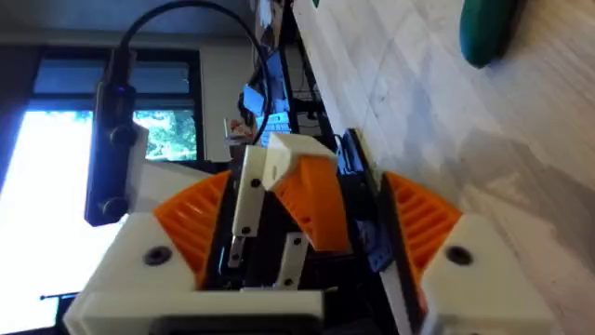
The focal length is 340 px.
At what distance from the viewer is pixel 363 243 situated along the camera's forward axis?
0.462 m

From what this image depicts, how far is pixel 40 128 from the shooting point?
194.5 centimetres

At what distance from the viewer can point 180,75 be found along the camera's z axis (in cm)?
243.8

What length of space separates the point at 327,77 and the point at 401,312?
0.393 metres

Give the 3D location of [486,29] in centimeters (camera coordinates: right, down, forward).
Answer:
(13.1, -9.4, 24.0)

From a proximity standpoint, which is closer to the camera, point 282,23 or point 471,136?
point 471,136

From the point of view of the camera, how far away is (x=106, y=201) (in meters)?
0.283

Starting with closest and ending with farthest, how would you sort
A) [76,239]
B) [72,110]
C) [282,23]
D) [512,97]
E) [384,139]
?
[512,97]
[384,139]
[282,23]
[76,239]
[72,110]

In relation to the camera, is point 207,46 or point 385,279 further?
point 207,46

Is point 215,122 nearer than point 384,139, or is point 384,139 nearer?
point 384,139

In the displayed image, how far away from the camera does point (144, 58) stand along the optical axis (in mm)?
2384

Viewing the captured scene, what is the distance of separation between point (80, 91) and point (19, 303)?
1.301 m

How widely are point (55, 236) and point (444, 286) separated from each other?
208.0 cm

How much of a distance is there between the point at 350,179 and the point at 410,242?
0.341 meters

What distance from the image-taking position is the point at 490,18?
23.7 centimetres

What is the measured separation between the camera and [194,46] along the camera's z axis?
2505mm

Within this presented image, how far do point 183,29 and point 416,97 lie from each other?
2449mm

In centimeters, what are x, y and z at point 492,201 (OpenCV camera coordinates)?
(15.2, 3.1, 27.1)

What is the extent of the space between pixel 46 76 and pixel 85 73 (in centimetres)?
21.3

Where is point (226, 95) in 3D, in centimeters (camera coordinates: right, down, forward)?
(-53.8, -48.4, 243.9)

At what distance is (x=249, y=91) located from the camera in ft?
3.087

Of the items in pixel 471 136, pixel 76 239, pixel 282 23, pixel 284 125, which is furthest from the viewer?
pixel 76 239

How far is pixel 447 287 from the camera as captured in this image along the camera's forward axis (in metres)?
0.088
